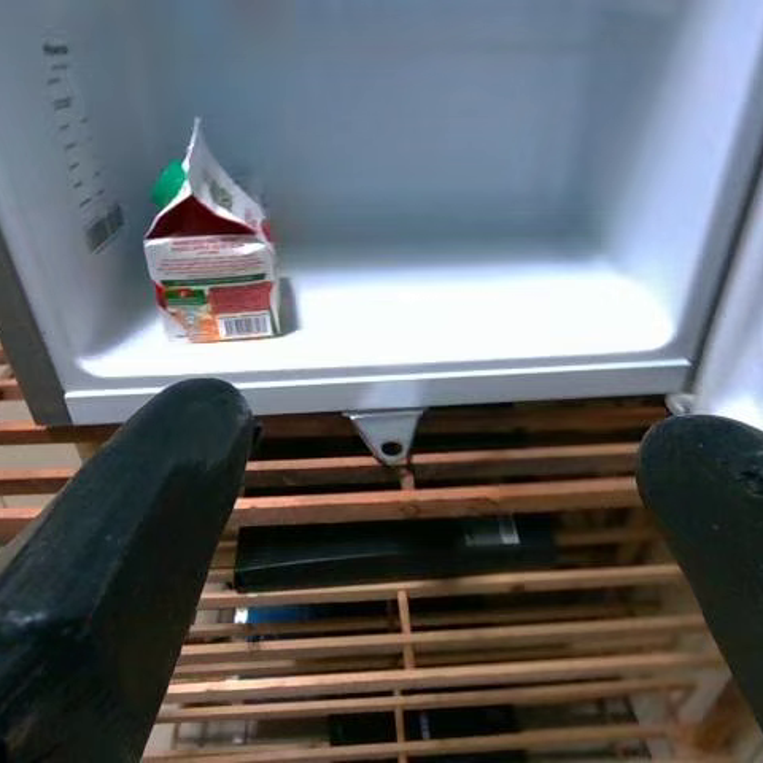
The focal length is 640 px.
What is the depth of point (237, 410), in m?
0.094
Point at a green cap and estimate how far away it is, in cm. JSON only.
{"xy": [172, 175], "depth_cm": 36.2}
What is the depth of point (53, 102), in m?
0.342
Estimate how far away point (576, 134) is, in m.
0.491
